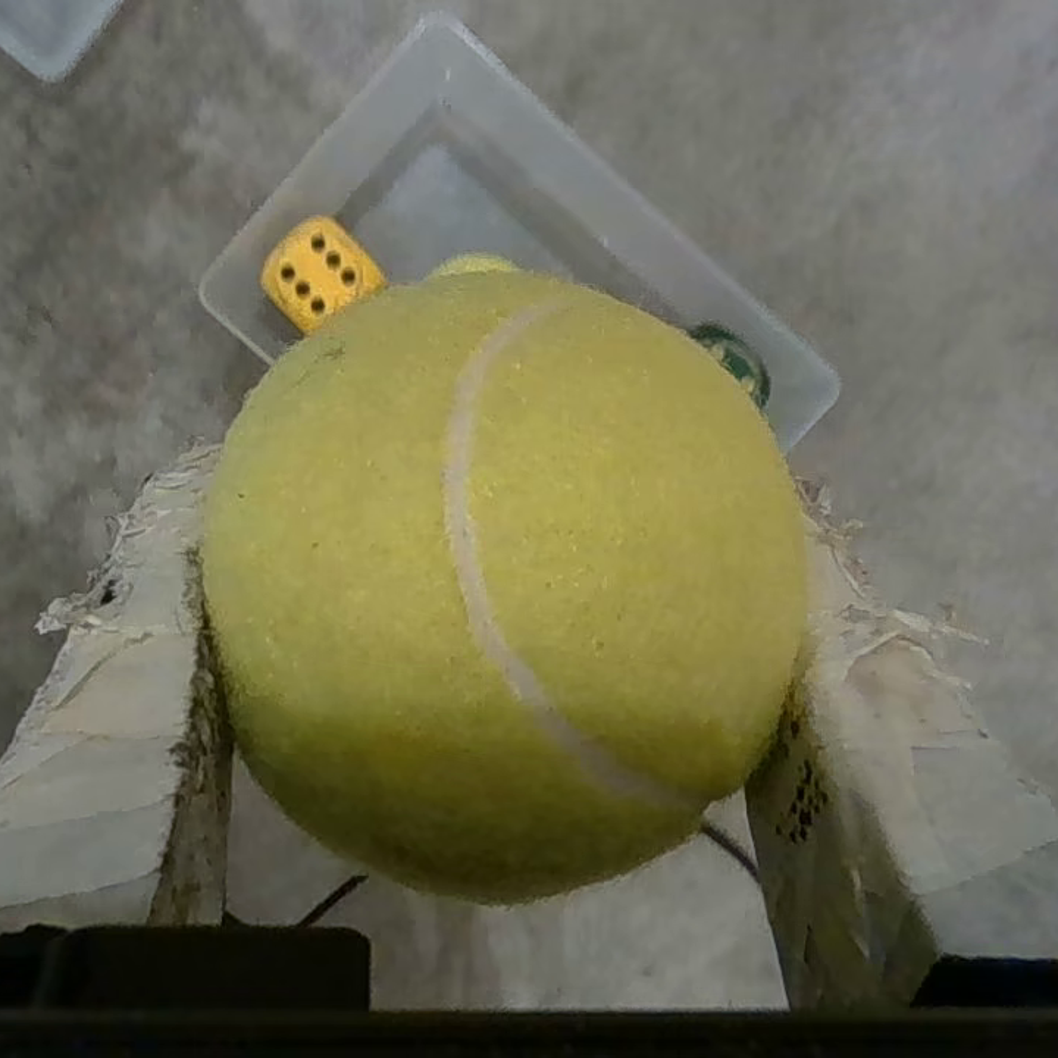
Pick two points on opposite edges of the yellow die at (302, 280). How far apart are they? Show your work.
True size ≈ 5.2 cm
Edge pixels: (272, 301), (358, 244)
Apparent size = √((358 − 272)² + (301 − 244)²) = 103 px
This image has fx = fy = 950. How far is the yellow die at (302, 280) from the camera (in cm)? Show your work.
Distance = focal length × true size ÷ apparent size = 950 × 5.2 ÷ 103 = 48.0 cm
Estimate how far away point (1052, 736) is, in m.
0.54
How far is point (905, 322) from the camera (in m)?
0.52
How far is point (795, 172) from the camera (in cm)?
51.4
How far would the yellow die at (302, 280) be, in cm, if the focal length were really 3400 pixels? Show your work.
Distance = focal length × true size ÷ apparent size = 3400 × 5.2 ÷ 103 = 171.7 cm
